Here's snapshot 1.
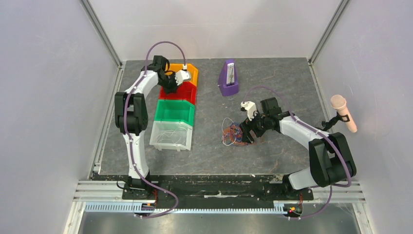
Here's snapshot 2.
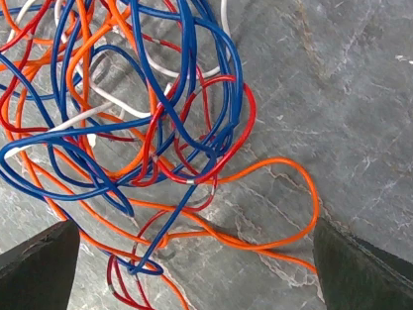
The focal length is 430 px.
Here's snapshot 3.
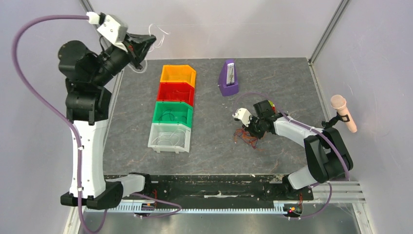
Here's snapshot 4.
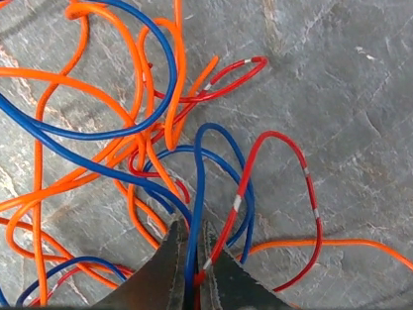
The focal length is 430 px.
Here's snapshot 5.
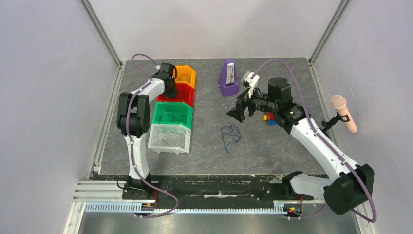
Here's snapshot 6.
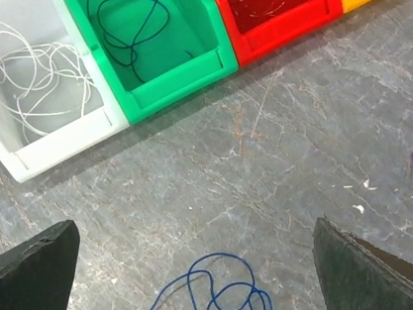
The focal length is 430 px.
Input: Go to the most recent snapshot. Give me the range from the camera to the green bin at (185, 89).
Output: ~417 mm
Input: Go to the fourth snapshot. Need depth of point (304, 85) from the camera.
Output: ~140 mm
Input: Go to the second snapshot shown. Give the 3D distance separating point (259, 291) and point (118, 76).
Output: ~108 mm
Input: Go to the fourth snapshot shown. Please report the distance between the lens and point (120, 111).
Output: ~133 mm
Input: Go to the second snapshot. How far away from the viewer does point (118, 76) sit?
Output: ~175 mm
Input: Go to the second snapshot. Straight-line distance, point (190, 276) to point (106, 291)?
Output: ~43 mm
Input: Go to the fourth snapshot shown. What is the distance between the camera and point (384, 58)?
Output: ~140 mm
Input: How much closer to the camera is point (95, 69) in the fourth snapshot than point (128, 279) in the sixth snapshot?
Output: 253 mm
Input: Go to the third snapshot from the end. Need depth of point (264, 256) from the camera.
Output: ~161 mm
